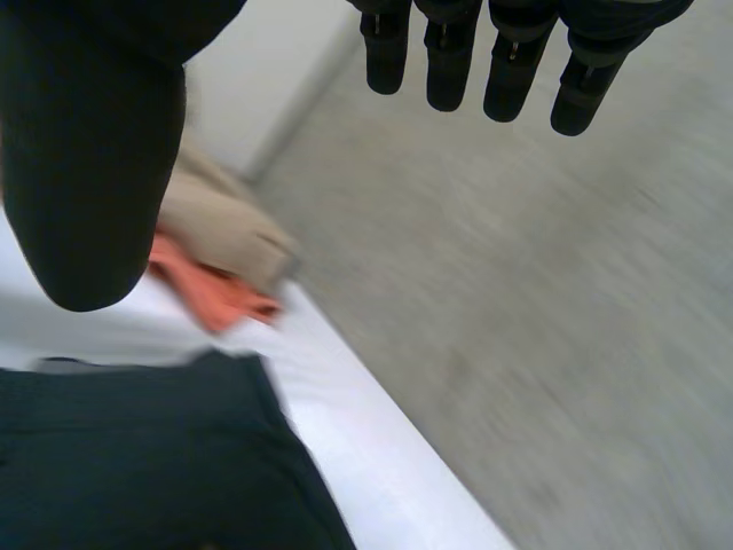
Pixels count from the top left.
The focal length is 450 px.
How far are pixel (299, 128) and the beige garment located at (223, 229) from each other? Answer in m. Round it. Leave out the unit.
0.43
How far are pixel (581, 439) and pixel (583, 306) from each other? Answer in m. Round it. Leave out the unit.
0.16
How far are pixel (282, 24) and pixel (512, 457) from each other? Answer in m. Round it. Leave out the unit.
0.81
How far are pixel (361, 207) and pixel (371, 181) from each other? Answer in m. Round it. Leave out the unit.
0.05
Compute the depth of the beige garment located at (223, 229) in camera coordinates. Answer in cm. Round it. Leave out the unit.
56
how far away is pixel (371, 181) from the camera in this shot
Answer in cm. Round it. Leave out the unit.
78
